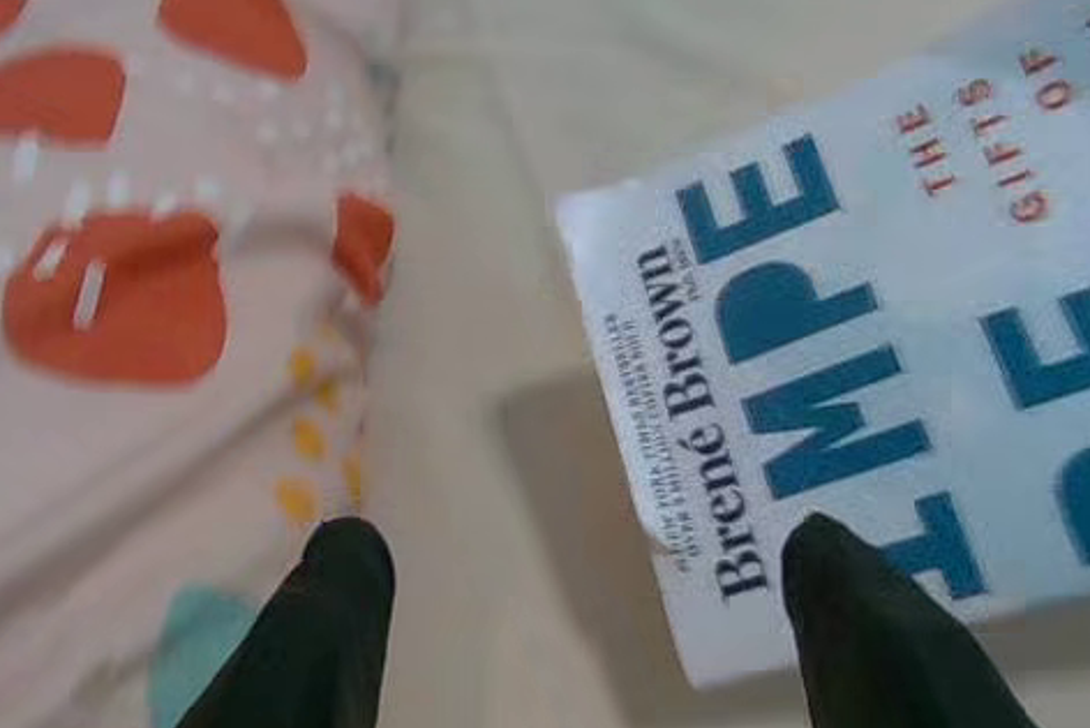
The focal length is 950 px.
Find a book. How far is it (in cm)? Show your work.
Location: (931, 308)
Opposite edges: (907, 62), (1049, 603)
Size in pixels = sqrt((1049 - 907)**2 + (603 - 62)**2) = 559 px
Real size ~ 13.5 cm
Distance from the camera = focal length * real size / size in pixels = 950 * 13.5 / 559 = 22.9 cm
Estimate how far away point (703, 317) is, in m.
0.254
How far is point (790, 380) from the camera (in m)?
0.238
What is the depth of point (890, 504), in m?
0.221
